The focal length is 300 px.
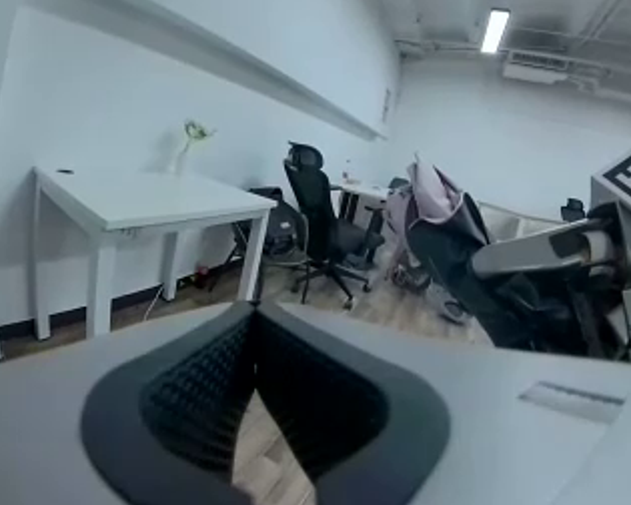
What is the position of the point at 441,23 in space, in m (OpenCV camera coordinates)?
(2.074, -3.197, 3.593)

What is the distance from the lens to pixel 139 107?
1.059 metres

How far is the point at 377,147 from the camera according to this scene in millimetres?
4988

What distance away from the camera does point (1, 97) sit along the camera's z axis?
557 mm

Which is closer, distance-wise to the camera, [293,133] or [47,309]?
[47,309]

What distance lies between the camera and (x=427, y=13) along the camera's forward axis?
3.358m

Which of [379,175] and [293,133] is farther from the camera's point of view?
[379,175]

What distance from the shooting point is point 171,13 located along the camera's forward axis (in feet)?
2.820

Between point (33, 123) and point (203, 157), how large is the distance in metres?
0.925

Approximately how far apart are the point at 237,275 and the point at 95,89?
1.569m

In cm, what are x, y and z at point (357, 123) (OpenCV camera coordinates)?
(55.7, -152.8, 347.2)

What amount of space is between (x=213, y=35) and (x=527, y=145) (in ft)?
17.406

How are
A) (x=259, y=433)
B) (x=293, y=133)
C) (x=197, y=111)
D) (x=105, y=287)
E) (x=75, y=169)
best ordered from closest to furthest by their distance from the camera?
1. (x=105, y=287)
2. (x=75, y=169)
3. (x=259, y=433)
4. (x=197, y=111)
5. (x=293, y=133)

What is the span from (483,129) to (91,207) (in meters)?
5.619

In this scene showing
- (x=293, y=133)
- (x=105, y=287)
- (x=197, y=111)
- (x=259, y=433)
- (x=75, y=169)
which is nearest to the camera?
(x=105, y=287)

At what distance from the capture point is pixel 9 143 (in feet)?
2.134

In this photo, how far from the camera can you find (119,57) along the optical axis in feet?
2.837

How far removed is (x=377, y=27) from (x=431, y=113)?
2.125m

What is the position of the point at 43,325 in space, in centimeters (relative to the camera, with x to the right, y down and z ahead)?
(-108.4, 39.3, 99.3)

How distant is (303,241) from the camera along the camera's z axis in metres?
1.893

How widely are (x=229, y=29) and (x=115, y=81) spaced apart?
637 millimetres

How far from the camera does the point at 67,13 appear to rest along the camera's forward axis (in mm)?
598

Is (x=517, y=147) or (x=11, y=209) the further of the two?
(x=517, y=147)
